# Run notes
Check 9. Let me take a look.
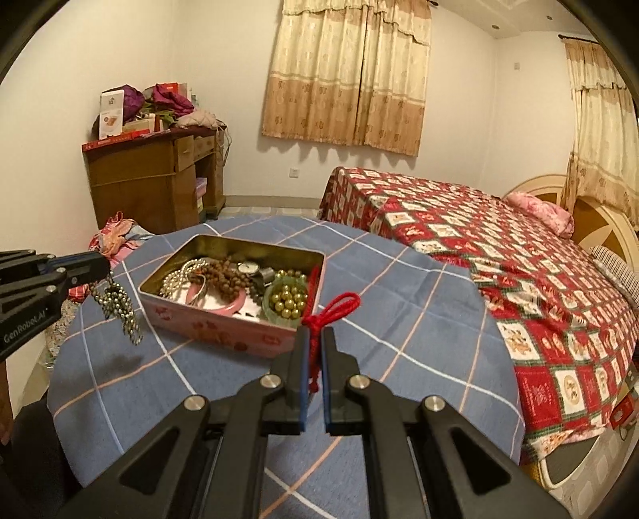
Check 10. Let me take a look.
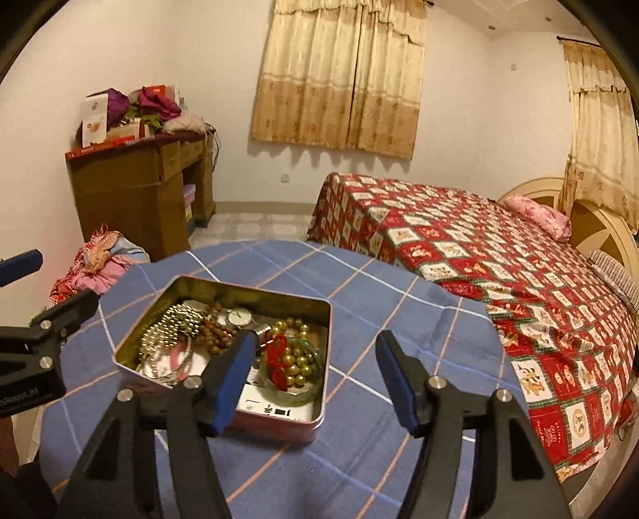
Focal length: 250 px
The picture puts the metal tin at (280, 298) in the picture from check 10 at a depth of 0.9 ft.
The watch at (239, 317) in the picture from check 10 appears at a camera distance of 0.9 ft.
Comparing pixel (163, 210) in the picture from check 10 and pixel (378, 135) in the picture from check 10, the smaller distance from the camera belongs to pixel (163, 210) in the picture from check 10.
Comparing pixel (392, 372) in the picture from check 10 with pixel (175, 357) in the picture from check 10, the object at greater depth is pixel (175, 357) in the picture from check 10.
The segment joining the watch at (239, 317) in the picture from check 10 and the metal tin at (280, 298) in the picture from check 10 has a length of 0.2 ft.
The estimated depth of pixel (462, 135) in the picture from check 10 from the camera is 6.6 ft.
